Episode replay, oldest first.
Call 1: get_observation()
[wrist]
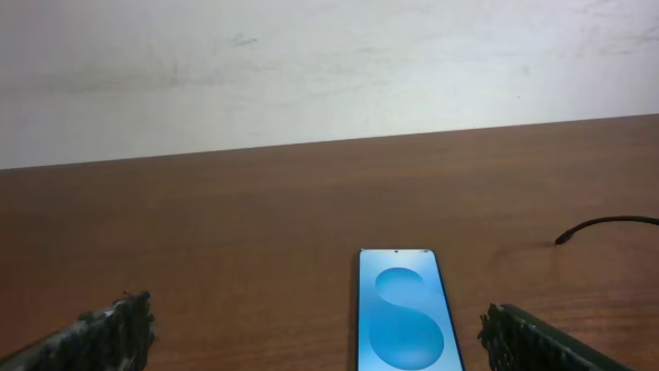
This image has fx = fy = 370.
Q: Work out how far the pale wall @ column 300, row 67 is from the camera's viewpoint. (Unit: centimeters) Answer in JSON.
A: {"estimate_cm": 58.0}
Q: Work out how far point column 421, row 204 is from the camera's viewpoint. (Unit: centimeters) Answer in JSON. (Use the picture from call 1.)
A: {"estimate_cm": 45.3}
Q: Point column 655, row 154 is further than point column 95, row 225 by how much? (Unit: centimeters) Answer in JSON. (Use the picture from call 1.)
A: {"estimate_cm": 8.5}
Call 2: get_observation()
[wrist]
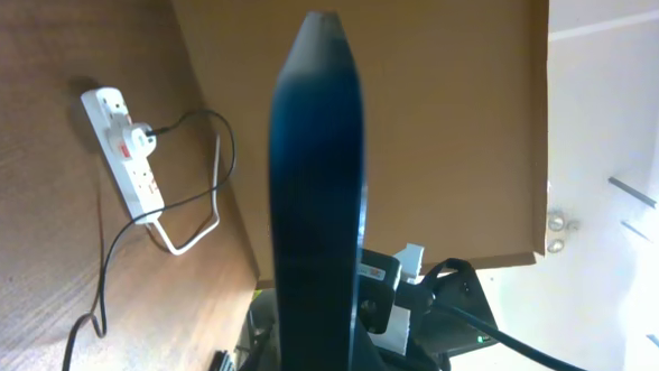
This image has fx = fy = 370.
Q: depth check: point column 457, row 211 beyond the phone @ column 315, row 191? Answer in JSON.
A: {"estimate": true}
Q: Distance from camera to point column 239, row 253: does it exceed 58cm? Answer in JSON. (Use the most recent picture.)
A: {"estimate": true}
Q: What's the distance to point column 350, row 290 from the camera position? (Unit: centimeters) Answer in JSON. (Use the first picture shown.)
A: {"estimate_cm": 33.5}
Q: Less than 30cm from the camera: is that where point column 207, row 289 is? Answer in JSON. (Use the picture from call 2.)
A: {"estimate": false}
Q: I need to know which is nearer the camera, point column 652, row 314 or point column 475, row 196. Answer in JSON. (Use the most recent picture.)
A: {"estimate": "point column 475, row 196"}
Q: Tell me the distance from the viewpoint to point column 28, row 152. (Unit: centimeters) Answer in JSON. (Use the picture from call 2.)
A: {"estimate_cm": 40.4}
